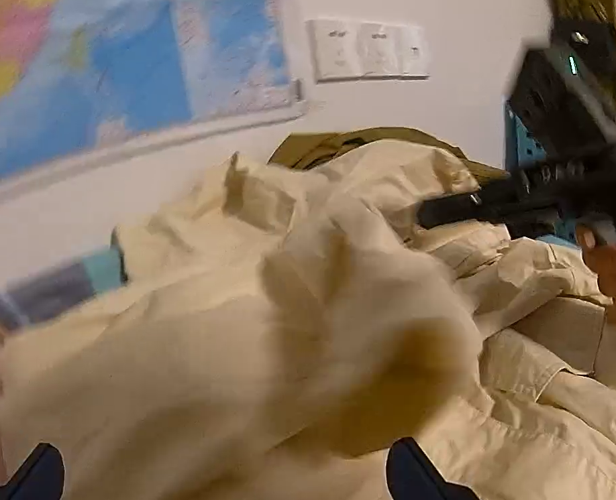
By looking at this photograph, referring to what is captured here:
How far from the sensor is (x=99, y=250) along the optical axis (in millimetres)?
425

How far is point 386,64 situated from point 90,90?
1.396 feet

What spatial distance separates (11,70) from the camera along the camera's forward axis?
0.30 metres

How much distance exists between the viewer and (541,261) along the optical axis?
0.30 metres

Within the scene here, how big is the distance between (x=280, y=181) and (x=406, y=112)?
32.7cm

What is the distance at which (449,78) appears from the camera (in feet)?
2.27

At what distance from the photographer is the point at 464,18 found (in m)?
0.67

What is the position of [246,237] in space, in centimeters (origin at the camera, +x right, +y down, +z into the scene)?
(-6.4, -1.3, 43.3)

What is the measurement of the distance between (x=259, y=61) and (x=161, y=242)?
254 millimetres

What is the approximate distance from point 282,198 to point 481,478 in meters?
0.33

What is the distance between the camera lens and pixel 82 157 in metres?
0.39

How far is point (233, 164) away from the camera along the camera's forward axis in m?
0.47

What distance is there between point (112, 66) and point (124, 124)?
0.07 metres

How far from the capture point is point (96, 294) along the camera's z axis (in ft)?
1.31

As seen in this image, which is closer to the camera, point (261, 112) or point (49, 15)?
point (49, 15)

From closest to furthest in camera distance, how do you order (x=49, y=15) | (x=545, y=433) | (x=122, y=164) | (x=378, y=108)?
1. (x=545, y=433)
2. (x=49, y=15)
3. (x=122, y=164)
4. (x=378, y=108)

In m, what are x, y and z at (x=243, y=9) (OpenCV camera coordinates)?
(-0.058, -0.291, 0.434)

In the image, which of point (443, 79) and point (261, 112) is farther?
point (443, 79)

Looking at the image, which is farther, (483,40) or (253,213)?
(483,40)

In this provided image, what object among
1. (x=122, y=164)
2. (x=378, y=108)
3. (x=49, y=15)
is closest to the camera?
(x=49, y=15)

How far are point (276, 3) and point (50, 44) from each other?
0.27 metres

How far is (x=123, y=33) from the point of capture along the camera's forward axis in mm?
368

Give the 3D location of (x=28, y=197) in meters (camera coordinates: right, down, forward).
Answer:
(-0.285, -0.069, 0.363)
